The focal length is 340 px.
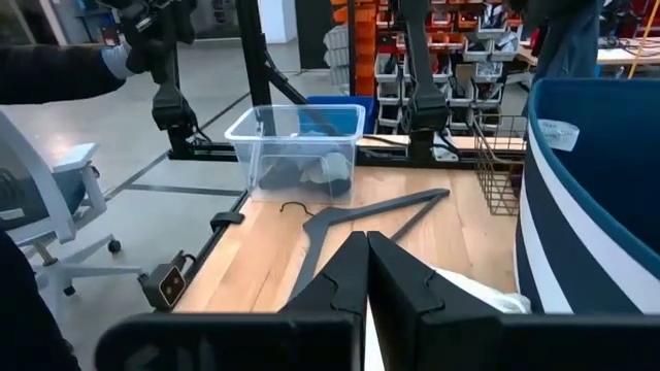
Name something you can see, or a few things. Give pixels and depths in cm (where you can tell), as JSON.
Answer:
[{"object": "hanger", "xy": [328, 217]}, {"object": "tub", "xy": [299, 144], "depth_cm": 59.5}]

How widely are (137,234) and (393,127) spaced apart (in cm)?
189.3

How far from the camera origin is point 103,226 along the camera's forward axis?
214.0 centimetres

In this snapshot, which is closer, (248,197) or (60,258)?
(248,197)

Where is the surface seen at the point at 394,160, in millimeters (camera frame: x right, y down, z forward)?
(151, -64, 787)

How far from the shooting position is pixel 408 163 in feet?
2.569

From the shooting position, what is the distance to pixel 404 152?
825 mm

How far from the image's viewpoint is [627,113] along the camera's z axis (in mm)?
408

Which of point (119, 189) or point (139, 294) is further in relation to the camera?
point (119, 189)

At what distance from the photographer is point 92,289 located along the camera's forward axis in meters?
1.665

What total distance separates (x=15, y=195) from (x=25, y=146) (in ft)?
0.601

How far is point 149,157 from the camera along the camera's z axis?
3.067 metres

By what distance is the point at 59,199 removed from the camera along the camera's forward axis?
4.051 ft

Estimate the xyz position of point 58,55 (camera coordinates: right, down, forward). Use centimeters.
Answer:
(-47.6, -23.1, 57.4)

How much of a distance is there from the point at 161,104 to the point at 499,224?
78.2cm

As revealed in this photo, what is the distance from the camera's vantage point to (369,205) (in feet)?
2.144

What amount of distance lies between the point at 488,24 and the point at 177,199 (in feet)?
7.804

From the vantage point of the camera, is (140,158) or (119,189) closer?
(119,189)
